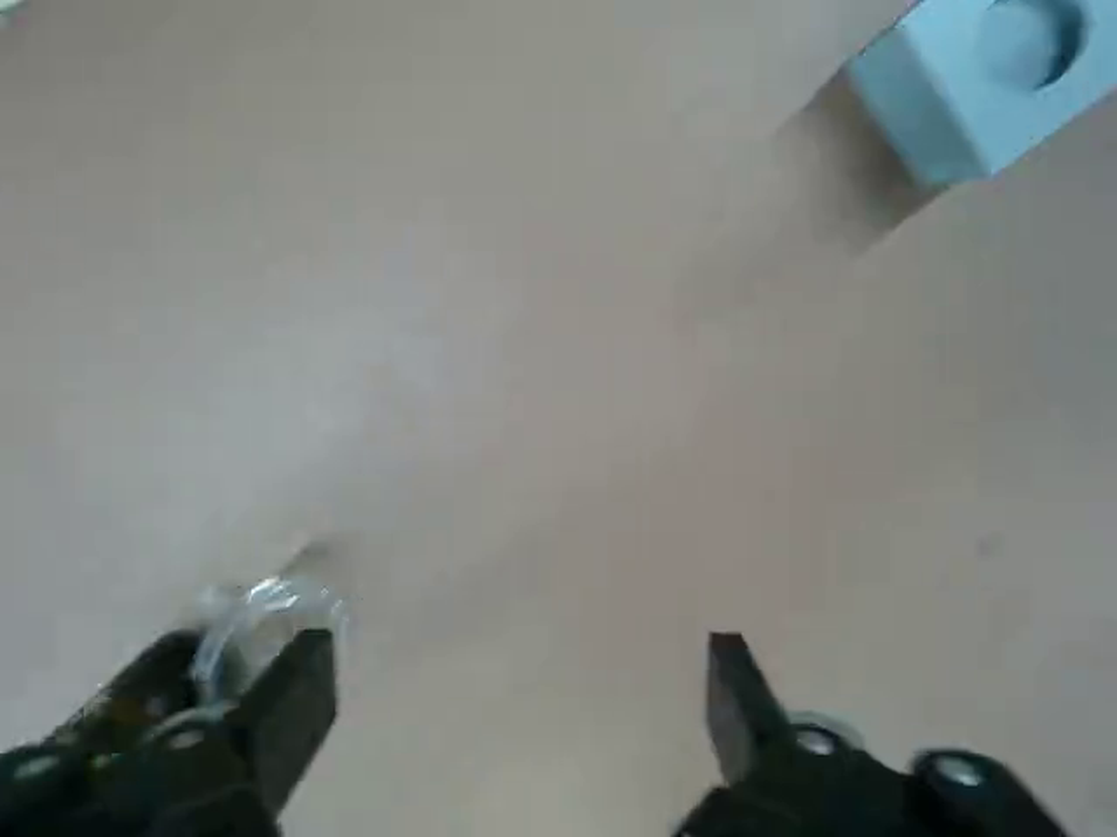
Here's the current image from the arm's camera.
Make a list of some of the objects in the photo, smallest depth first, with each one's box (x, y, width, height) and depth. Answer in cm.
1. light blue block: [848, 0, 269, 187]; 34.3 cm
2. clear plastic object: [190, 544, 161, 162]; 56.8 cm

